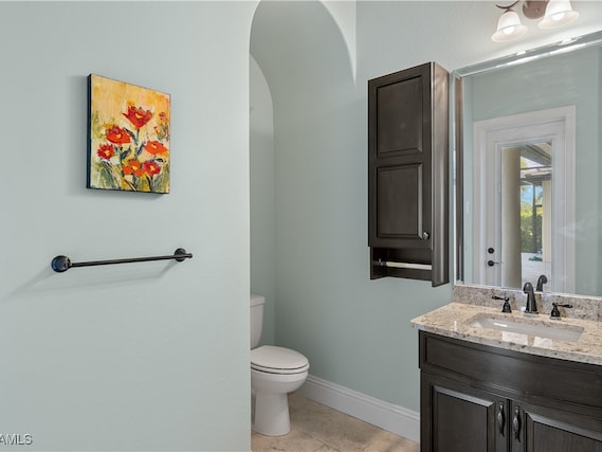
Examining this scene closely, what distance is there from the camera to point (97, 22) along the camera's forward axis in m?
1.43

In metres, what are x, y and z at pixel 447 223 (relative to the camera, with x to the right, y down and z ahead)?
(0.79, -0.01, 2.17)

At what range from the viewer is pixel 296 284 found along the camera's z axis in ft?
9.72

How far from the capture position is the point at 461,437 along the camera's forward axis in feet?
5.43

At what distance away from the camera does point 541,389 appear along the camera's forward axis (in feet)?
4.74

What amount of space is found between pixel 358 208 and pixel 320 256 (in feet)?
1.54

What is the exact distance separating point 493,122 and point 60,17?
6.41 feet

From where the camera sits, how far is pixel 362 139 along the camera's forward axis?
8.25ft

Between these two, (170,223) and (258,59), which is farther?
(258,59)

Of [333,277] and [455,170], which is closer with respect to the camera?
[455,170]

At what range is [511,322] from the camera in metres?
1.85

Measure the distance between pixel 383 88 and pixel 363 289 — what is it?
1.22 metres

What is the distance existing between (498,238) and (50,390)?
2.05 m

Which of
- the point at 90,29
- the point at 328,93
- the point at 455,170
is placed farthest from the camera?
the point at 328,93

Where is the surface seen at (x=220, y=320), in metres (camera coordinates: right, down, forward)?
(-0.37, 0.43, 1.83)

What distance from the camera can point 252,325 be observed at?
8.69 ft

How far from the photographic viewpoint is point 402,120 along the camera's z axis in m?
2.11

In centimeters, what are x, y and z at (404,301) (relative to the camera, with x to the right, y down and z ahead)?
(62, 45, 237)

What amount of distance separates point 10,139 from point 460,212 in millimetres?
2003

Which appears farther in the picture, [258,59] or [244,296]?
[258,59]

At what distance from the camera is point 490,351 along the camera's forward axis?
5.08 feet

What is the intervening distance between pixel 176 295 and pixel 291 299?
143 centimetres

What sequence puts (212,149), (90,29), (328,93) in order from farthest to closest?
(328,93)
(212,149)
(90,29)
